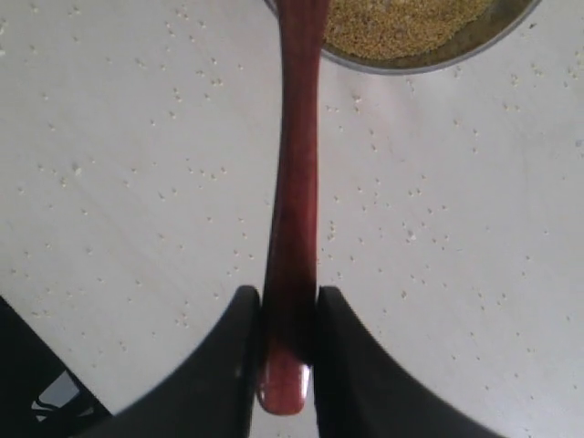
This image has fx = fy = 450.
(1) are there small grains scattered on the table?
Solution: Yes, small grains are scattered across the table.
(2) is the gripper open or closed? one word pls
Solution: closed
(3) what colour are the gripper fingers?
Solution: black
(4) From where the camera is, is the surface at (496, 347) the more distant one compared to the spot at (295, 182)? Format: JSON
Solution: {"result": true}
